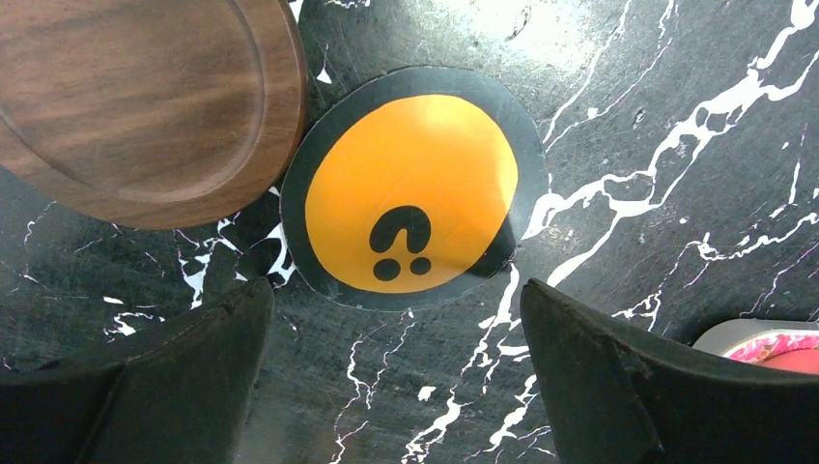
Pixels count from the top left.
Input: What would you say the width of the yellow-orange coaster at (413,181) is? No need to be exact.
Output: 9 cm.
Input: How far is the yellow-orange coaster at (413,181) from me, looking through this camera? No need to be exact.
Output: 13 cm.
